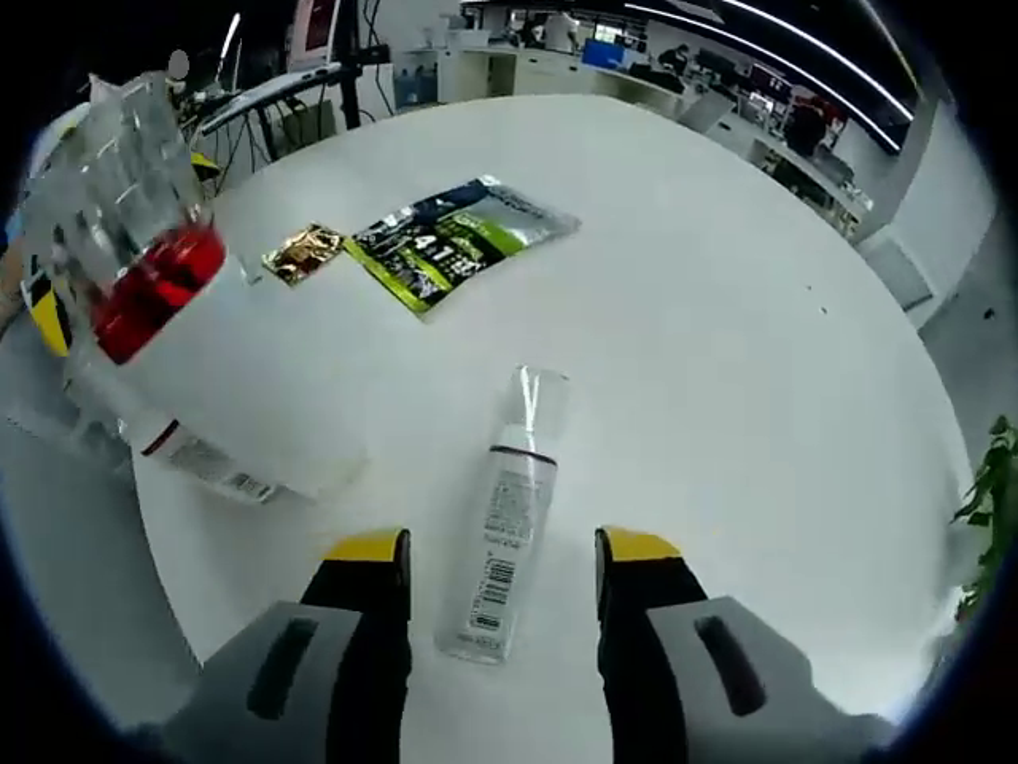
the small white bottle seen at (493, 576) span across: 2.7 centimeters
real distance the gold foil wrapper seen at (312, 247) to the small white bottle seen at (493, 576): 26.8 centimeters
